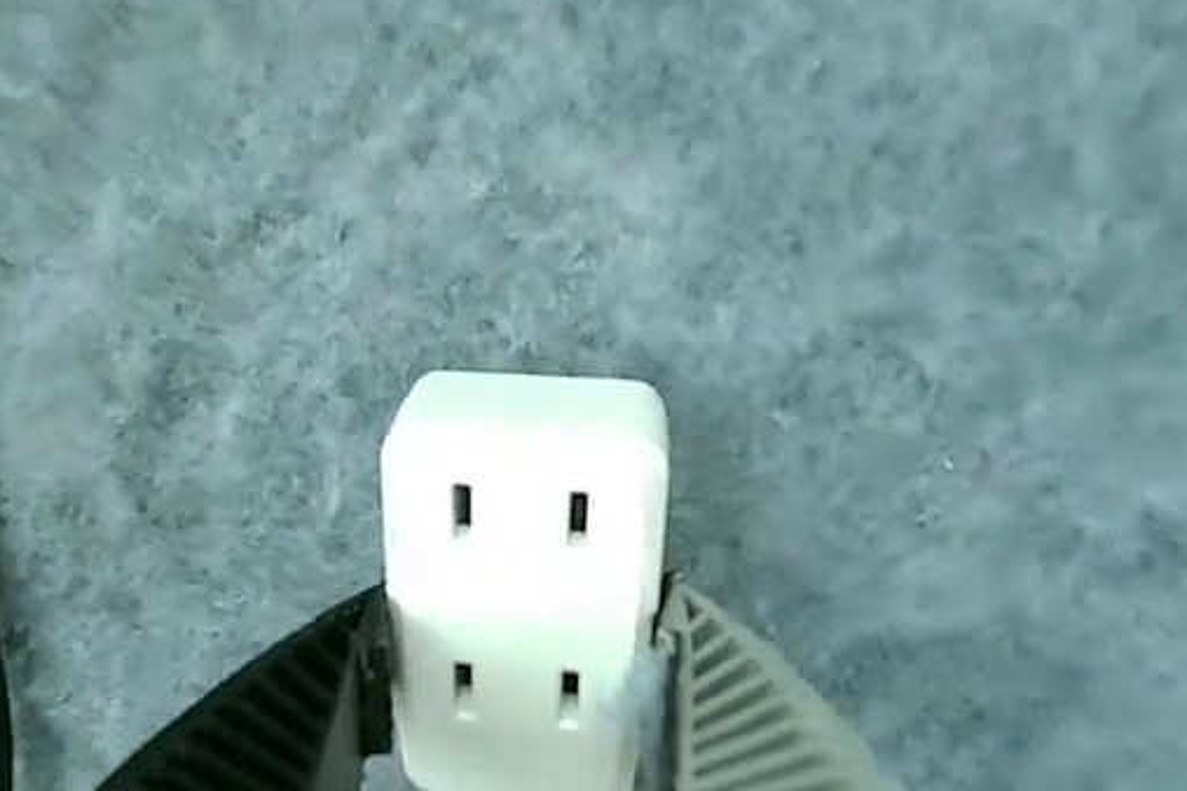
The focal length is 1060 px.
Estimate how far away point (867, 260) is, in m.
0.122
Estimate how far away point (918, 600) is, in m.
0.138
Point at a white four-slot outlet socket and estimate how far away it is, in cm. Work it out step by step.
Position in the image: (525, 546)
Endpoints: (387, 593), (656, 606)
Size in the image = sqrt((656 - 387)^2 + (606 - 593)^2) = 269 px
Actual size ≈ 3.0 cm
Depth = focal length * actual size / size in the image = 1060 * 3.0 / 269 = 11.8 cm
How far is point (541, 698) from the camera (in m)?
0.123
